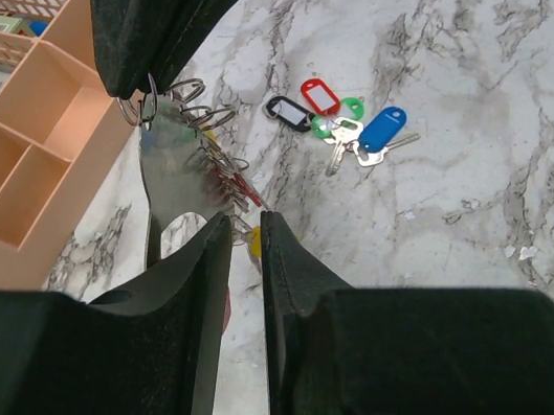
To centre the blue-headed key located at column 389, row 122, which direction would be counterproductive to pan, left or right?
left

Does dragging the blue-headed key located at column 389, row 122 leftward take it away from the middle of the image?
no

